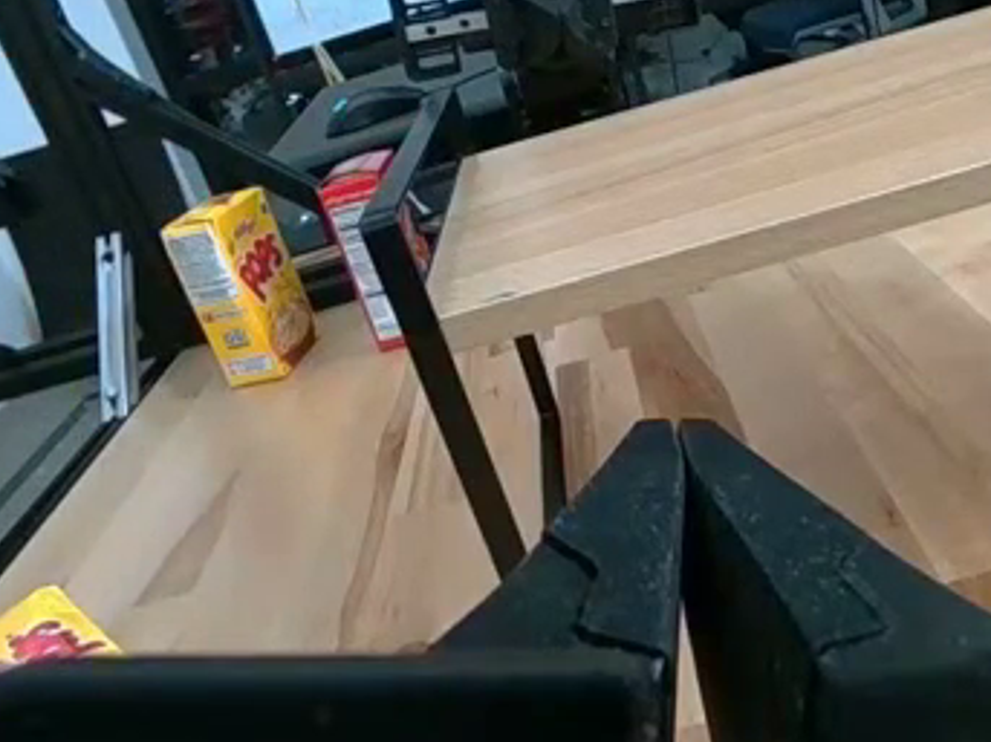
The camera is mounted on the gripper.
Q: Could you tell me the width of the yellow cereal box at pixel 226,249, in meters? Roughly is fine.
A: Somewhere near 0.08 m.
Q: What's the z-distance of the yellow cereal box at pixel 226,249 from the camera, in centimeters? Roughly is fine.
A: It's roughly 62 cm from the lens.
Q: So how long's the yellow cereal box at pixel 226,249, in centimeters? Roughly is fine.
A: Roughly 13 cm.
